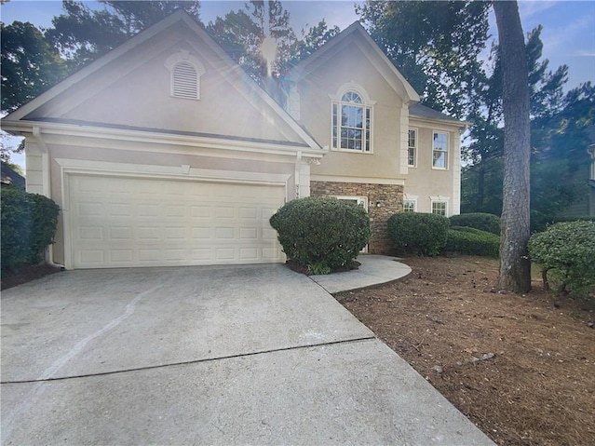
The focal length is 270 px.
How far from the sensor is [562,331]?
336cm

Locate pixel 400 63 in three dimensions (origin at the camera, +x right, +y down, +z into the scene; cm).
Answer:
(790, -1218, 2035)

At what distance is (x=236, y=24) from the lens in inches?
689

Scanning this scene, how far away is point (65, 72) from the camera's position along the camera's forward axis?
569 inches

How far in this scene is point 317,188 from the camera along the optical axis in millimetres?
9578

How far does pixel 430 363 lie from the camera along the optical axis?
2.62 m

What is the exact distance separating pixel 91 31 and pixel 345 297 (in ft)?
67.9

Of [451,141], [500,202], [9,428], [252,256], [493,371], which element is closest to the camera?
[9,428]

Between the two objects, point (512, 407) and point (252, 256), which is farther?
point (252, 256)

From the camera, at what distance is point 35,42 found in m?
13.4

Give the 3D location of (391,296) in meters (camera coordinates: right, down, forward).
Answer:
(1.62, 1.27, 4.58)

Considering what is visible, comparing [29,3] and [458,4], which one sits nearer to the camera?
[29,3]

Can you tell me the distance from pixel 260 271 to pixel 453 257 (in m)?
6.90

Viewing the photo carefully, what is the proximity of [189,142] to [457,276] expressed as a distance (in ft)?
23.8

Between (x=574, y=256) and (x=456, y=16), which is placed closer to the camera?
(x=574, y=256)

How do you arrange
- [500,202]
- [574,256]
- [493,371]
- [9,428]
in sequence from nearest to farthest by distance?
[9,428], [493,371], [574,256], [500,202]

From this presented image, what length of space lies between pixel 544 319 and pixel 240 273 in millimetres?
5363

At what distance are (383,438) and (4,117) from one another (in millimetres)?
8506

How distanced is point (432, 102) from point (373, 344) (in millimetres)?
23215

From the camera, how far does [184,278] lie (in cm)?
564

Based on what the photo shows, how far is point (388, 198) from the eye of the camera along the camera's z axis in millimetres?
10308

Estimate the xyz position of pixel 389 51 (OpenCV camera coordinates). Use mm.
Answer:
(7195, -13380, 20778)

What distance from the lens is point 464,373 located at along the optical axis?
247 centimetres
